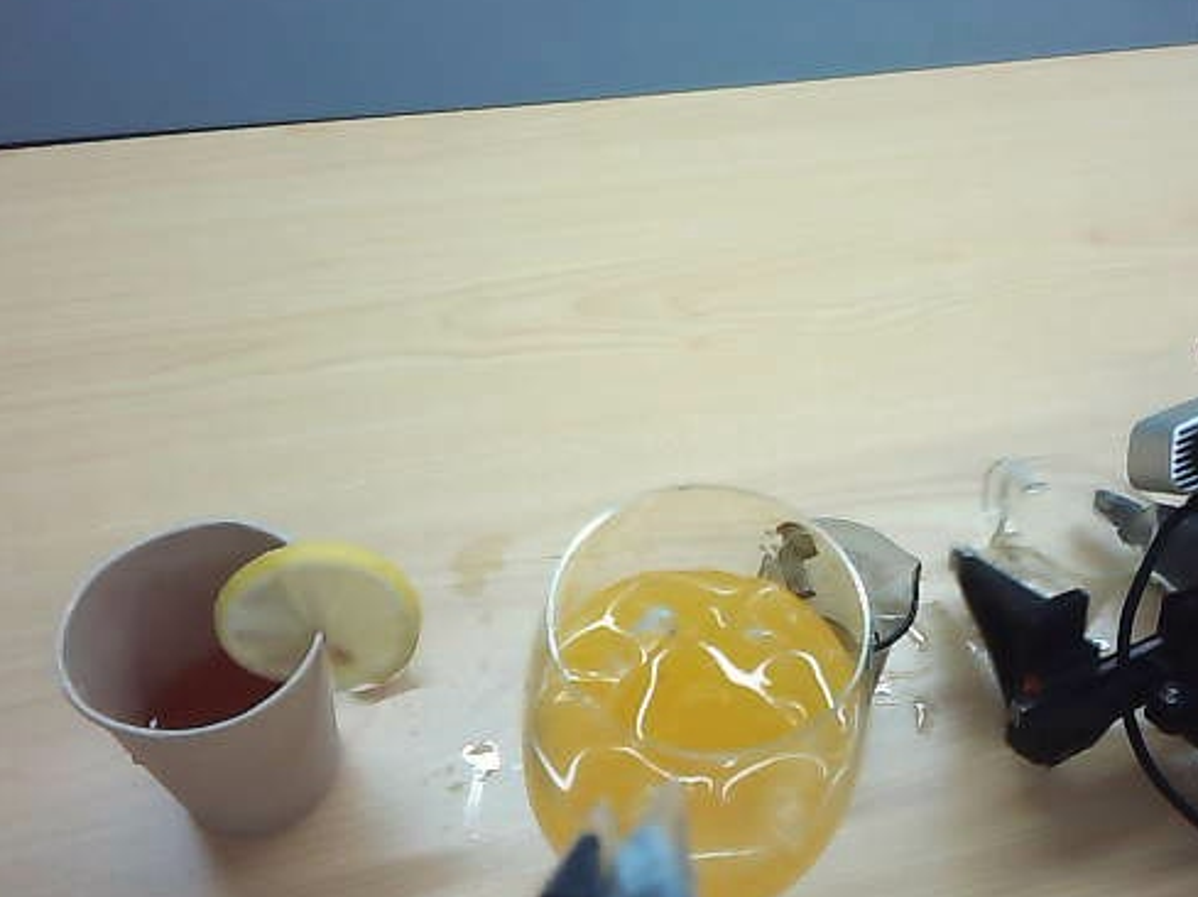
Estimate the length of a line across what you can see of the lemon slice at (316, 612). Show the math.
Actual size: about 5.7 cm
Opposite edges: (218, 597), (419, 628)
Apparent size = sqrt((419 - 218)^2 + (628 - 597)^2) = 203 px
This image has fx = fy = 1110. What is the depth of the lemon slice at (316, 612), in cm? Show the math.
Depth = focal length * actual size / apparent size = 1110 * 5.7 / 203 = 31.2 cm
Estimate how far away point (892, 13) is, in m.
1.995
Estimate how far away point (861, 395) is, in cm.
54.9
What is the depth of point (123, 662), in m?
0.355
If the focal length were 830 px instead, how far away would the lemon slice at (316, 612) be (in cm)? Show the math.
Depth = focal length * actual size / apparent size = 830 * 5.7 / 203 = 23.3 cm
